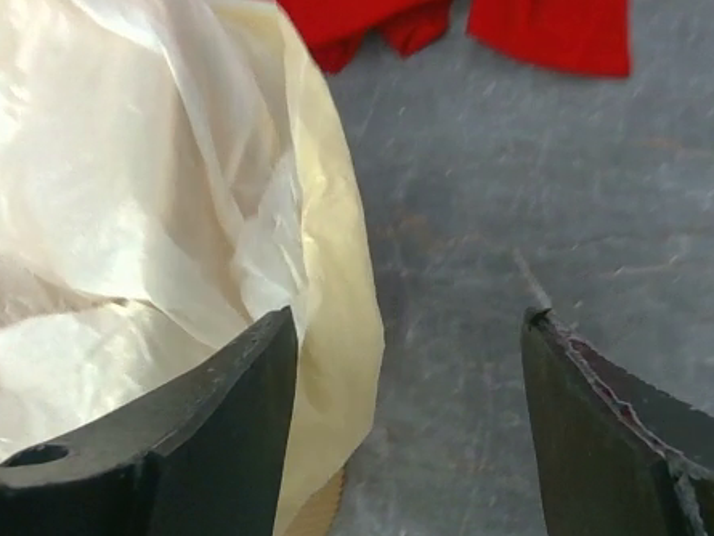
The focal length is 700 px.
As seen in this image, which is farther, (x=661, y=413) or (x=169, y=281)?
(x=169, y=281)

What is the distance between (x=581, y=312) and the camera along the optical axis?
1.430 ft

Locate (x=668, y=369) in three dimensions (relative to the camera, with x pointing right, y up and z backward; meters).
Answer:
(0.191, -0.063, -0.413)

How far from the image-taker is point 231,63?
0.649 ft

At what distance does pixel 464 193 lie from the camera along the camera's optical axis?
0.48 metres

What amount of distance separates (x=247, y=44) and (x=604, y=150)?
32.5 centimetres

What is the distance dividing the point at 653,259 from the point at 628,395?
1.237 feet

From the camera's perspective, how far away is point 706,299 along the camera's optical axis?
16.55 inches

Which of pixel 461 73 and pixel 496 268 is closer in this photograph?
pixel 496 268

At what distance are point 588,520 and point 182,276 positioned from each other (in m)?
0.11

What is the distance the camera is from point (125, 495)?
0.213 ft

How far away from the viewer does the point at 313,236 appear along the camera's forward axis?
17.8 cm

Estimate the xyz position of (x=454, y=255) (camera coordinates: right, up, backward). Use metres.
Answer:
(0.067, 0.008, -0.467)

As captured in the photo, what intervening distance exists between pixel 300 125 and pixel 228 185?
33 mm

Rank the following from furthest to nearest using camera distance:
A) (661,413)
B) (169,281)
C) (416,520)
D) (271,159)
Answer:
(416,520)
(271,159)
(169,281)
(661,413)

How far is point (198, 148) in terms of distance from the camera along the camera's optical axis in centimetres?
18.2

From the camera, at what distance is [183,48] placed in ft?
0.61
